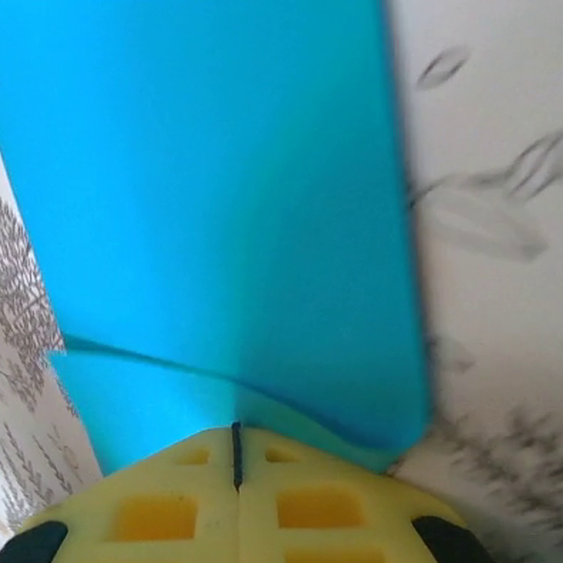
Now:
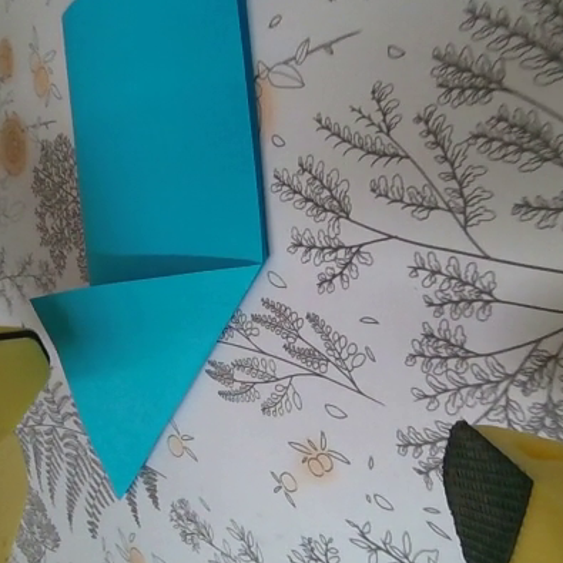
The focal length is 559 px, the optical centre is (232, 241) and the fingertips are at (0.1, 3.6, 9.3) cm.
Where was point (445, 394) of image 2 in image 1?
out of view
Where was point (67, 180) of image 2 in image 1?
[22, 269]
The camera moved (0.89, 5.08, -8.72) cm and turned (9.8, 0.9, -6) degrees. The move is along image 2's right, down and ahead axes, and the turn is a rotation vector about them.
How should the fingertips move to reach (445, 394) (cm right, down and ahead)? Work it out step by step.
Match in image 1: out of view, so can't triangulate
Depth ≈ 12.0 cm
Right of the camera = (x - centre x) * depth / focal length = (445 - 232) * 12.0 / 559 = 4.6 cm
Down from the camera = (y - centre y) * depth / focal length = (394 - 241) * 12.0 / 559 = 3.3 cm
Offset = (right, down, depth) - fingertips = (4.6, 3.3, 12.0) - (0.1, 3.6, 9.3) = (4.5, -0.3, 2.7) cm
Between the fingers? no
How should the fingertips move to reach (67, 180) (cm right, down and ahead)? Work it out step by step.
Match in image 1: (22, 269)
Lens distortion: small
With the camera's turn undone = (22, 269) rotated by (-9.8, -0.9, 6) degrees = (1, 343)
Disparity in y = 343 - 180 = 163 px
Pixels from centre = 343 - 241 = 102 px
Depth = (focal length * move down - pixels from centre * move ahead) / disparity = (559 * 5.08 - 102 * (-8.72)) / 163 = (2839.72 - (-889.44)) / 163 = 3729.16 / 163 = 22.9 cm
Right of the camera = (x - centre x) * depth / focal length = (67 - 232) * 22.9 / 559 = -6.8 cm
Down from the camera = (y - centre y) * depth / focal length = (180 - 241) * 22.9 / 559 = -2.5 cm
Offset = (right, down, depth) - fingertips = (-6.8, -2.5, 22.9) - (0.1, 3.6, 9.3) = (-6.9, -6.1, 13.6) cm
Between the fingers? no
